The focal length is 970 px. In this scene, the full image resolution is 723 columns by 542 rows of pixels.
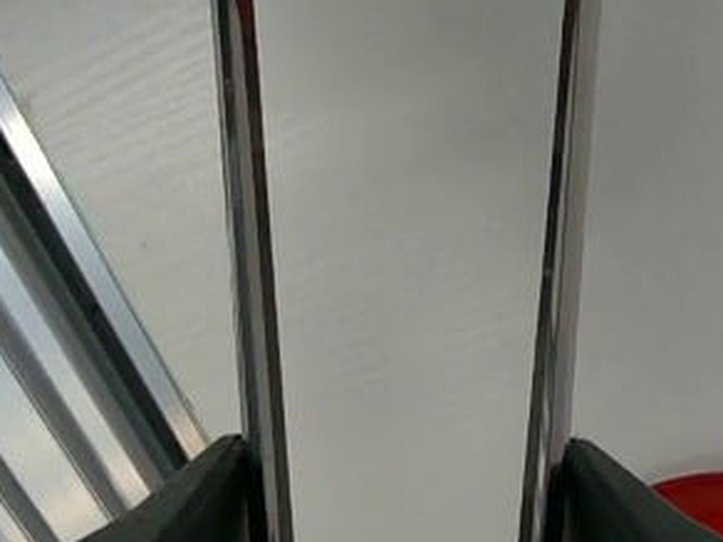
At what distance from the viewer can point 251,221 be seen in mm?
282

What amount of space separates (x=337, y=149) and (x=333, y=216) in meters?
0.020

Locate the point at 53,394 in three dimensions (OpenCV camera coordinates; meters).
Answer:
(-0.098, 0.040, 0.311)

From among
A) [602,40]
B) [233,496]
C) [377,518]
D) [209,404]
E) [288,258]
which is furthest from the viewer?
[377,518]

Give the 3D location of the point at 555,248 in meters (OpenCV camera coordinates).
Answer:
(0.058, -0.006, 0.285)

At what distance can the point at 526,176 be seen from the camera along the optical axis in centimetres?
27.6

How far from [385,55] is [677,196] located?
0.308 feet

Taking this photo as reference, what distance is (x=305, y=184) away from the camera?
0.277 metres

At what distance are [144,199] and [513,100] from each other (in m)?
0.107

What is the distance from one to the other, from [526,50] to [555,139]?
27 mm

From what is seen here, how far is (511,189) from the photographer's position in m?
0.278

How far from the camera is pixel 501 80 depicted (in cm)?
26.4

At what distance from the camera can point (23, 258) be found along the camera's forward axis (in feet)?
0.951

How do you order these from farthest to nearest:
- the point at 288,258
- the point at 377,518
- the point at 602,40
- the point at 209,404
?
the point at 377,518
the point at 209,404
the point at 288,258
the point at 602,40

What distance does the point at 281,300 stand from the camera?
11.56 inches

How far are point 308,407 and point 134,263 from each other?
0.071m

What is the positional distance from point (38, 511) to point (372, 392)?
0.122 m

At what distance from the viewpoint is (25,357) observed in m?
0.305

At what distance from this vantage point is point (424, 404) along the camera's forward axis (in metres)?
0.310

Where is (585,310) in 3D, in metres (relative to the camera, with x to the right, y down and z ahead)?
(0.069, 0.012, 0.295)

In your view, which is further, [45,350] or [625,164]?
[45,350]

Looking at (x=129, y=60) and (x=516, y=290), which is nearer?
(x=129, y=60)
